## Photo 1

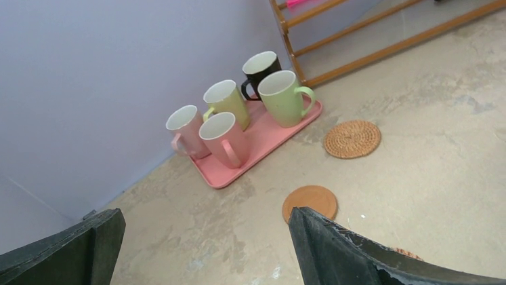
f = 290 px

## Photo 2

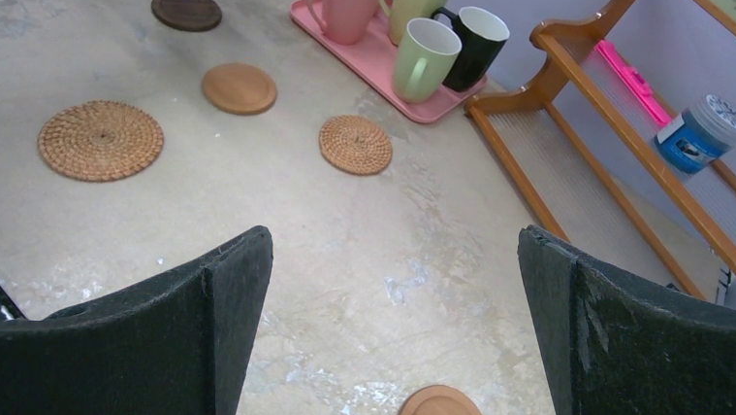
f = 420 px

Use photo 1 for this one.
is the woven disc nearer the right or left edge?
Right.

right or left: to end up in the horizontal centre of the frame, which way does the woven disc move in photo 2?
Right.

